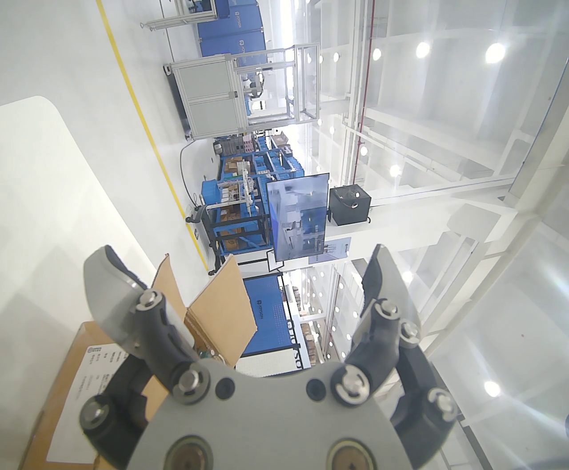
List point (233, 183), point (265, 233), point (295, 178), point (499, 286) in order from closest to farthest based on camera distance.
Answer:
point (295, 178) < point (265, 233) < point (233, 183) < point (499, 286)

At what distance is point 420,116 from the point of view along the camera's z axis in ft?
18.376

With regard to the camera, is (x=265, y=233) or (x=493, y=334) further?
(x=493, y=334)

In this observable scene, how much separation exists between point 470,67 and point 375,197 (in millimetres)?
3469

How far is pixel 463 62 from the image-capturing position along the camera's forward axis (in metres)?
4.100

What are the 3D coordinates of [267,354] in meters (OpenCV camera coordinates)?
(-0.067, 1.760, 3.214)

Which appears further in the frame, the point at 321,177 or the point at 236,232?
the point at 236,232

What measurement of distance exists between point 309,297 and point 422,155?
5688 mm

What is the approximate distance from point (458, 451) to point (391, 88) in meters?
12.240

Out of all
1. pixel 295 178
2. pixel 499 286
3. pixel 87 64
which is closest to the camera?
pixel 87 64

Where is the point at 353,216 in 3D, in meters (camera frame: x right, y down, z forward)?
(1.515, -0.407, 3.923)

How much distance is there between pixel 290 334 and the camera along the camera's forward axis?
3428 millimetres

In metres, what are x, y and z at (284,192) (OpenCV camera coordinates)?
(0.164, -0.589, 2.706)

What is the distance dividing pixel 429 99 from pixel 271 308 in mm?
6470

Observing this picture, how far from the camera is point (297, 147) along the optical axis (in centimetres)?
793.0

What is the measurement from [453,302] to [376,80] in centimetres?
734.7

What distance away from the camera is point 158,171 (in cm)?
203.1

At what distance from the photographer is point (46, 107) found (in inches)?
10.94

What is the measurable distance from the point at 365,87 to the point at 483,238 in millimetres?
6149

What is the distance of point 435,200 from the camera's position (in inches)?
164.24

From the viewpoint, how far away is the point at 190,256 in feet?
8.214

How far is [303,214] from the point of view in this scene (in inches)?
116.74

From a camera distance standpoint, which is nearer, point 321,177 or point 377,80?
point 321,177
